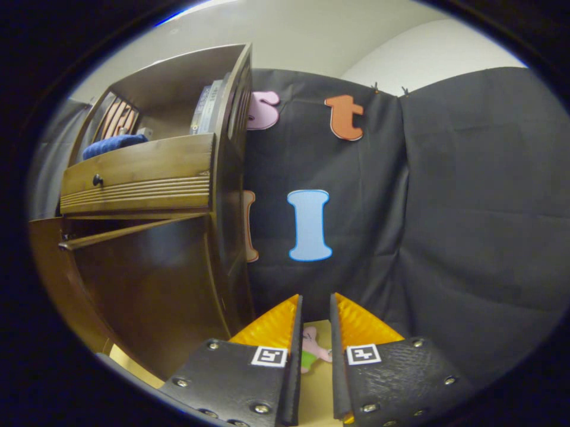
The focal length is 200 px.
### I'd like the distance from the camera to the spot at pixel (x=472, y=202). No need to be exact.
34 centimetres

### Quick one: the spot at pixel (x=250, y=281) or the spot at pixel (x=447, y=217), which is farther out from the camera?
The spot at pixel (x=250, y=281)

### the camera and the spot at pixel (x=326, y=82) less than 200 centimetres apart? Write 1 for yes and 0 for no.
1

